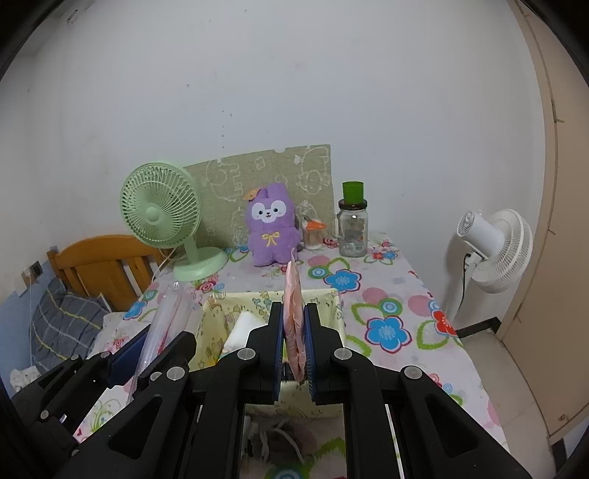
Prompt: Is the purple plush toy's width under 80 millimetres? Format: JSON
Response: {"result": false}

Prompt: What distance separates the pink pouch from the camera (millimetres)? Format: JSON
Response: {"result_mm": 111}

